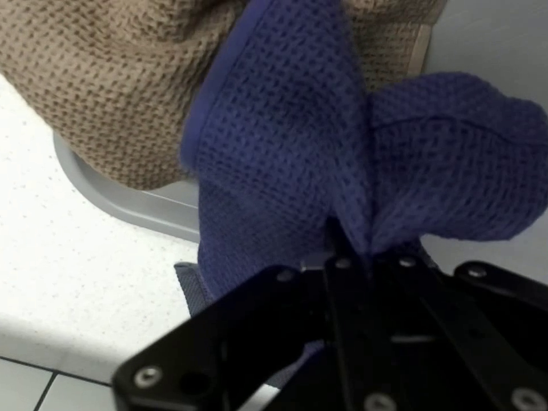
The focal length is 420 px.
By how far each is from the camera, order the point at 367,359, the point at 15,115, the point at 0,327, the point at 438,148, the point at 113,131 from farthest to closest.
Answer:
the point at 0,327
the point at 15,115
the point at 113,131
the point at 438,148
the point at 367,359

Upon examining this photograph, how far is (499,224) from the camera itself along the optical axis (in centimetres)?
13.6

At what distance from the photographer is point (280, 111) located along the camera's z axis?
0.145 metres

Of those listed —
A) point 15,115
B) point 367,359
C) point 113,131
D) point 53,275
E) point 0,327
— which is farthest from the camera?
point 0,327

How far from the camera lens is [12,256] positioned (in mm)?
360

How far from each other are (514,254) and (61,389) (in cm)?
47.1

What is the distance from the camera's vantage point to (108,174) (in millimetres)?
233

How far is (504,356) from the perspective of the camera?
8.0 centimetres

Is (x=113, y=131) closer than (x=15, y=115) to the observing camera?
Yes

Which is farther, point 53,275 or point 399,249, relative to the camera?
point 53,275

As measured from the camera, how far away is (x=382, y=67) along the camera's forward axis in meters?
0.220

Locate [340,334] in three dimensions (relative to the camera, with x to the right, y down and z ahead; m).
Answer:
(0.014, 0.027, 0.088)

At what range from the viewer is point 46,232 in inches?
13.33

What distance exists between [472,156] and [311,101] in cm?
5.5

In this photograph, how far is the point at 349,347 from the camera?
8.4 centimetres

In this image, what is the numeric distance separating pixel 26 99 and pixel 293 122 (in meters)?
0.130

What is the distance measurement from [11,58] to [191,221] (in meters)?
0.153

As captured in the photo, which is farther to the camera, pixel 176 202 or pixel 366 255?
pixel 176 202

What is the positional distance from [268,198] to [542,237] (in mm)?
237

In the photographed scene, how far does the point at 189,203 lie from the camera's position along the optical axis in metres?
0.302

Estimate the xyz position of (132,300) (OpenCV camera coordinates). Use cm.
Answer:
(-12.9, 8.7, 38.3)

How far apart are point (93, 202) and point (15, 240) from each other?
0.109 metres

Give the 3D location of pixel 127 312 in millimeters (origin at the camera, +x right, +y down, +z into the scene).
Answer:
(-138, 101, 395)
